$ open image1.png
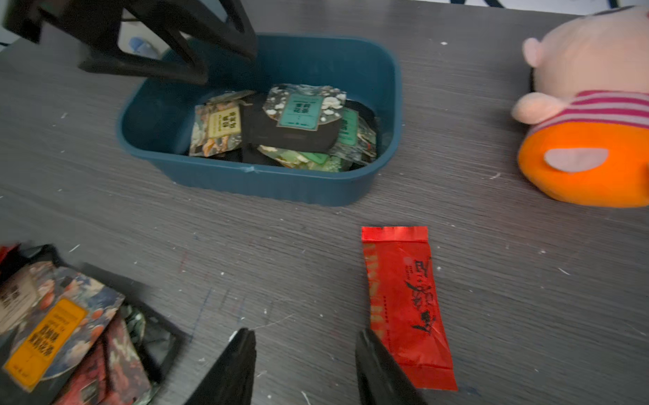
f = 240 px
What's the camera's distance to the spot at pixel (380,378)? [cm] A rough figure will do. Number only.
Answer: 7
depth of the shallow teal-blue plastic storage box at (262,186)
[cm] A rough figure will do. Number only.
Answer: 20
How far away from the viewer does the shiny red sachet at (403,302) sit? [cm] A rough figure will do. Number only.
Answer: 18
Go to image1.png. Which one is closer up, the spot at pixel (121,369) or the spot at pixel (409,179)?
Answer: spot at pixel (121,369)
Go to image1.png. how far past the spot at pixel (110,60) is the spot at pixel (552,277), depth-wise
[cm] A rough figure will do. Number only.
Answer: 6
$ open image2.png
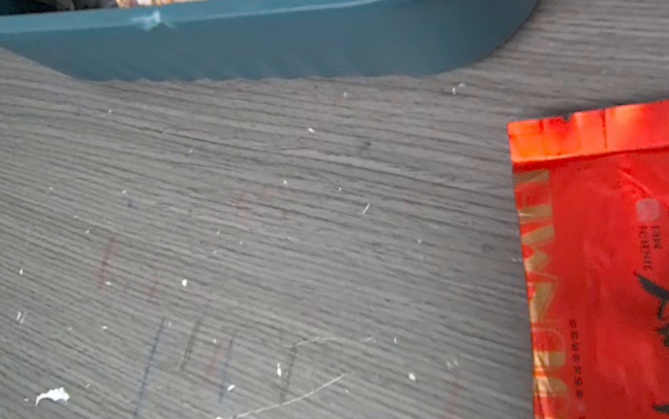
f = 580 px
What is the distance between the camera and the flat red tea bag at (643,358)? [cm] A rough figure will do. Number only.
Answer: 14
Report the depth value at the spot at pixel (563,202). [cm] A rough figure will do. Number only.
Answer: 15
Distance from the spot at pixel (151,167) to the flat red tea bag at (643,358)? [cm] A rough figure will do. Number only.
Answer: 19
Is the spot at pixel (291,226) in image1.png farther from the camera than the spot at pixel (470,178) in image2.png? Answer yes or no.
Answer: Yes.
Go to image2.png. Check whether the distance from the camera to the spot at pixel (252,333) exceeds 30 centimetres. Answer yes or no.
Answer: No.
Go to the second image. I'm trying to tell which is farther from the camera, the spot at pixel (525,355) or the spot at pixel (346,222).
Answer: spot at pixel (346,222)
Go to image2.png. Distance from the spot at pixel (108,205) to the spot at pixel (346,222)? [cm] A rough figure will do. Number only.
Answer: 11
